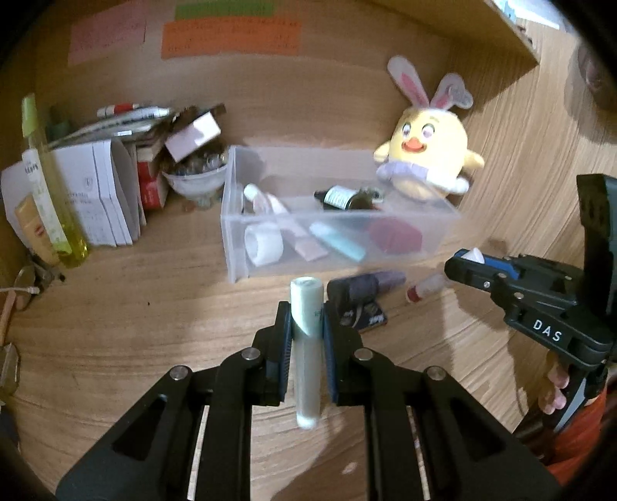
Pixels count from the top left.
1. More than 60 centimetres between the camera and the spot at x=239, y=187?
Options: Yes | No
No
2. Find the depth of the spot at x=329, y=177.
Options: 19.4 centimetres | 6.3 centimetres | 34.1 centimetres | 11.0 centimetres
34.1 centimetres
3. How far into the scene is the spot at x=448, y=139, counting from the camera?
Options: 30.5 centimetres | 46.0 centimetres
30.5 centimetres
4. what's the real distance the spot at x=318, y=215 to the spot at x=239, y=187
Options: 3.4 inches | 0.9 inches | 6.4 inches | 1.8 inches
6.4 inches
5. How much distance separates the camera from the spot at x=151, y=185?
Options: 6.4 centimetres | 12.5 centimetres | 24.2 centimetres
24.2 centimetres
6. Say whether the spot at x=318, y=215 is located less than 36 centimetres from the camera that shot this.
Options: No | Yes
Yes
